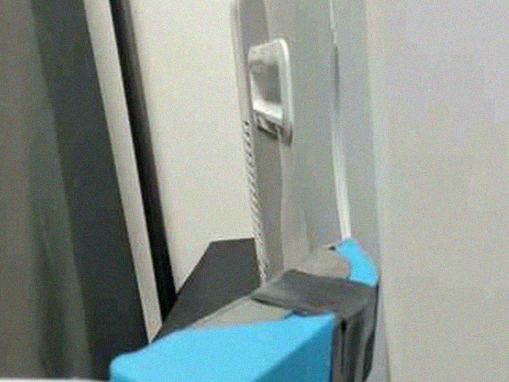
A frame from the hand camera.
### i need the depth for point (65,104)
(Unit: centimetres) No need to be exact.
89 cm

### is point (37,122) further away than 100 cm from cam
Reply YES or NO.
NO

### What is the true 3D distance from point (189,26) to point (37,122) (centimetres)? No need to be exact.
27 cm

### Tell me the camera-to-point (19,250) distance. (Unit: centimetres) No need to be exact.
85 cm

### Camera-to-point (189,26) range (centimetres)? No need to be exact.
95 cm

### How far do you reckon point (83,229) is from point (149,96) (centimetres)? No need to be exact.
23 cm

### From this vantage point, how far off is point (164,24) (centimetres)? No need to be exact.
95 cm

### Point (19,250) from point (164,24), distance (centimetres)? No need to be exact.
39 cm

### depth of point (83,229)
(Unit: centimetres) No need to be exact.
91 cm

